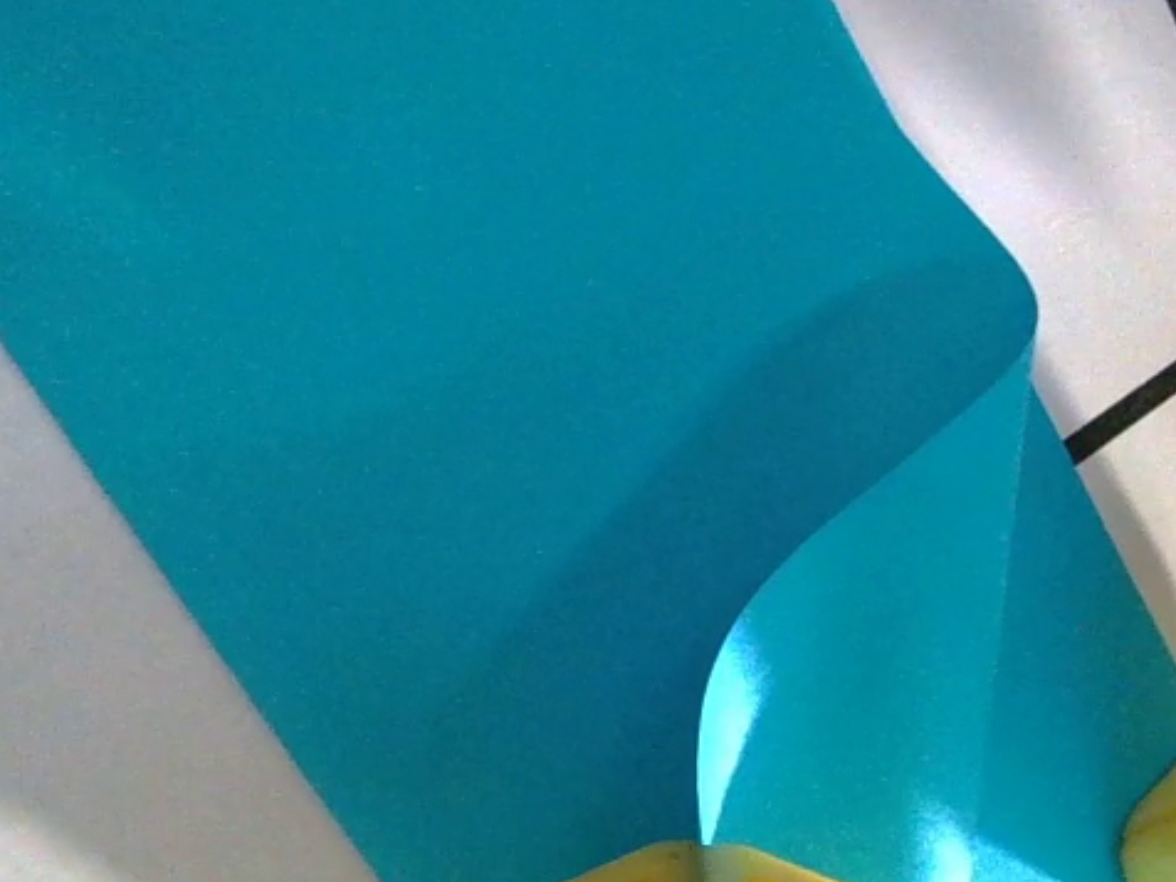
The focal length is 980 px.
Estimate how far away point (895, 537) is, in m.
0.117
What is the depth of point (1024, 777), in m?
0.124
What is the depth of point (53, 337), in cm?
8.8
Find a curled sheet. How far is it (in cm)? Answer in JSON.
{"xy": [510, 312], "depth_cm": 10.3}
